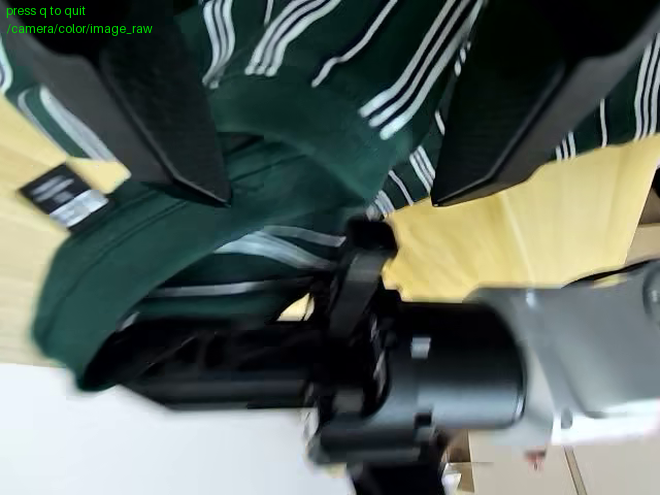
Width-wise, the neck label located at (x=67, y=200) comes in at 2 cm.
